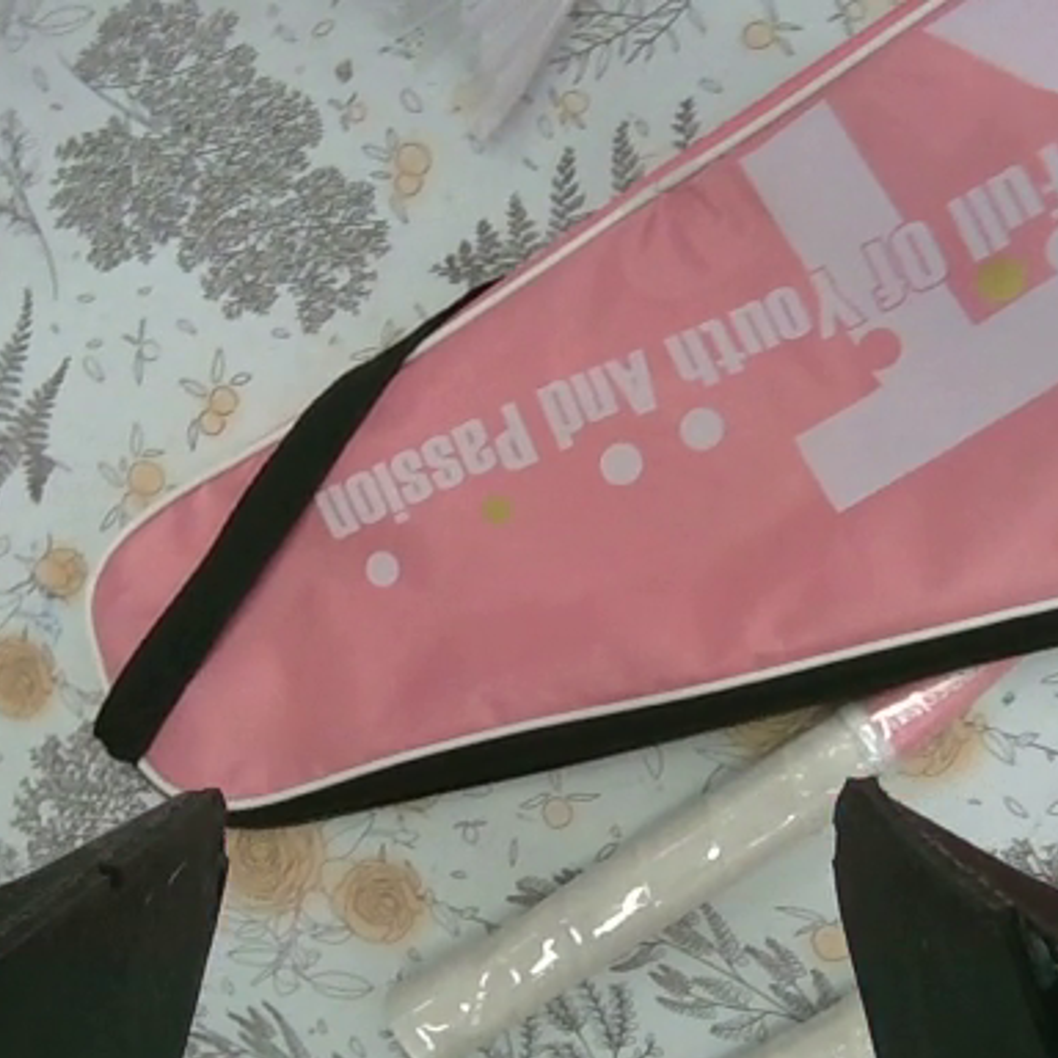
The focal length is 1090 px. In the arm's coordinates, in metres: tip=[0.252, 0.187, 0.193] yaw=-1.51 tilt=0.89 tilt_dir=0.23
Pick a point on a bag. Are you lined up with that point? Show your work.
Bag: at (1007, 345)
Where the gripper would land if lowered vertically: (646, 743)
Error right in the image ≈ 0.095 m
Error up in the image ≈ 0.106 m
Image right, in the arm's axes = (cos(yaw), sin(yaw)) = (cos(-1.51), sin(-1.51)) = (0.061, -0.998)
Image up, in the arm's axes = (-sin(yaw), cos(yaw)) = (0.998, 0.061)
Move = error right · image right + error up · image up = 0.095 · (0.061, -0.998) + 0.106 · (0.998, 0.061) = (0.112, -0.088) m
Target = tip + move = (0.252, 0.187) + (0.112, -0.088) = (0.364, 0.099) m
Distance to move = √(0.112² + (-0.088)²) = 0.142 m
Lined up (within 0.02 m)? 0.142 ≥ 0.02, so no
